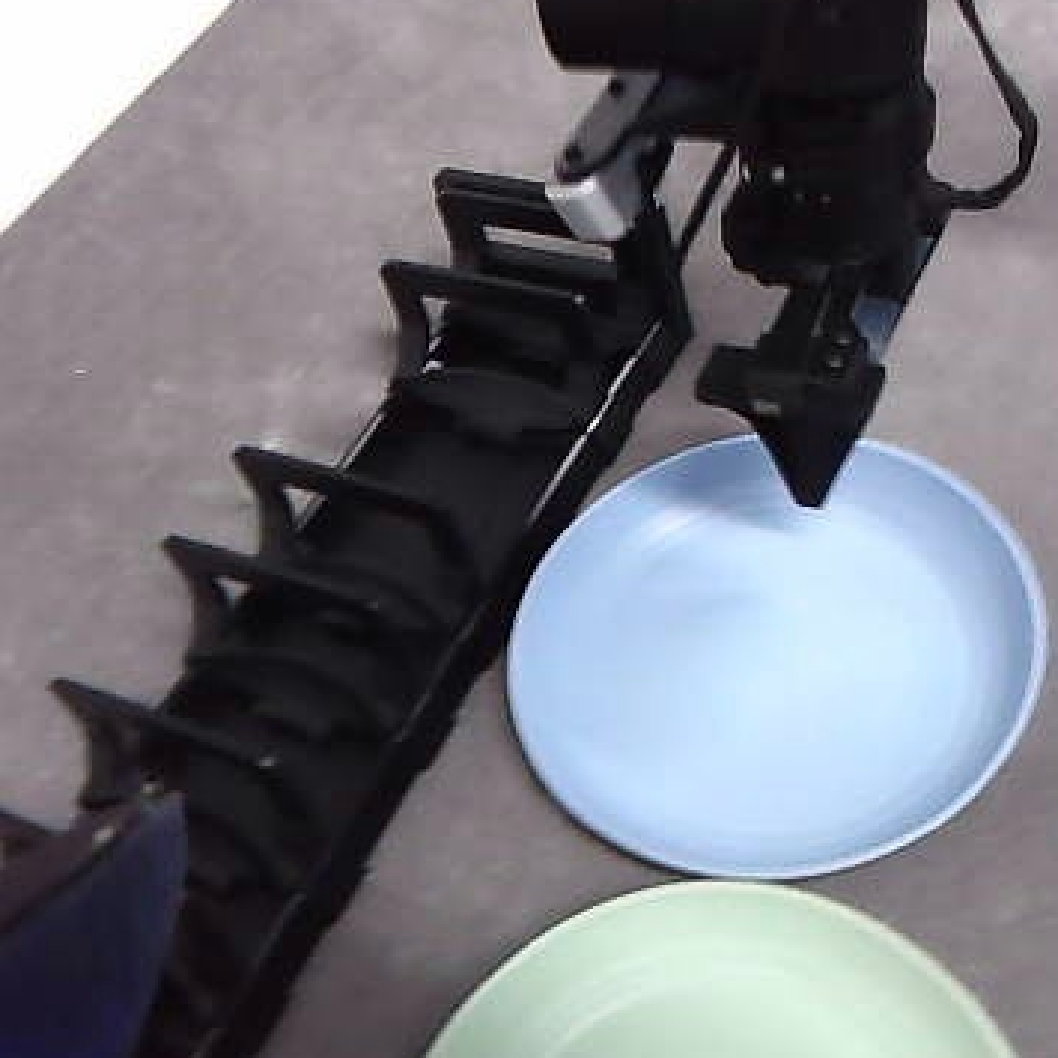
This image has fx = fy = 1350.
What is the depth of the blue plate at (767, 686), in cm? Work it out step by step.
Actual size ≈ 20.4 cm
Opposite edges: (508, 658), (1044, 658)
Apparent size = 1044 - 508 = 536 px
Distance from the camera = focal length * actual size / apparent size = 1350 * 20.4 / 536 = 51.4 cm
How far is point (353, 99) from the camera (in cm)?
83.1
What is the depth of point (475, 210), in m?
0.635
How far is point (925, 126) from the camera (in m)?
0.437
